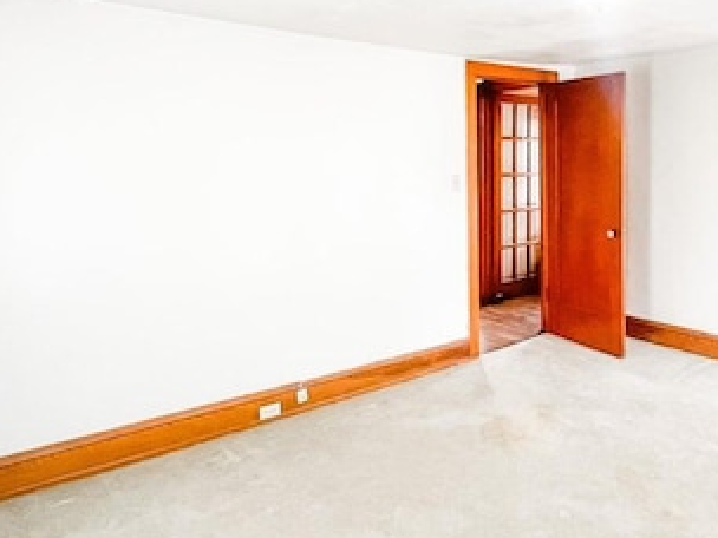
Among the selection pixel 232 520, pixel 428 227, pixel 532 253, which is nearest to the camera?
pixel 232 520

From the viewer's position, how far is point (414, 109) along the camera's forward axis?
4141mm

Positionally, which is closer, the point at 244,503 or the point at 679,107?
the point at 244,503

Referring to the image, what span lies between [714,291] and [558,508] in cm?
235

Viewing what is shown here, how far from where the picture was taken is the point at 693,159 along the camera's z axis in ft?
13.2

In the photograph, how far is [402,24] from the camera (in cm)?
331

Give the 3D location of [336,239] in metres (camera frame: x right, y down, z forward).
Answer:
(-0.10, -0.20, 3.99)

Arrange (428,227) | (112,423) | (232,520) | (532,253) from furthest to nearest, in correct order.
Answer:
(532,253), (428,227), (112,423), (232,520)

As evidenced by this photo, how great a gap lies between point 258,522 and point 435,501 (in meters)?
0.71

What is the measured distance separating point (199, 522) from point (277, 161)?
182 centimetres

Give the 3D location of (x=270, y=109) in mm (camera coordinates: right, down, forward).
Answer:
(-459, -910, 3634)

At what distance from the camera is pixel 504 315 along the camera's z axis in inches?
229

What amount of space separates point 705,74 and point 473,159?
69.0 inches

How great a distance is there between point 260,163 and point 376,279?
106cm

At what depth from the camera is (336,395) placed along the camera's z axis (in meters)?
4.04

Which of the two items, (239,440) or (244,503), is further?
(239,440)

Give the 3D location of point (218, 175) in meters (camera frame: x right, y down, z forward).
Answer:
(-0.70, -0.52, 3.55)

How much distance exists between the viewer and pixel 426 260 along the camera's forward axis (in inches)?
172

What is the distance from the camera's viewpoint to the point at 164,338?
3.53 meters

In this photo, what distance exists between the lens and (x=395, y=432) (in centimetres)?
350

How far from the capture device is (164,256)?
3479 millimetres

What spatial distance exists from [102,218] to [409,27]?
1.80m
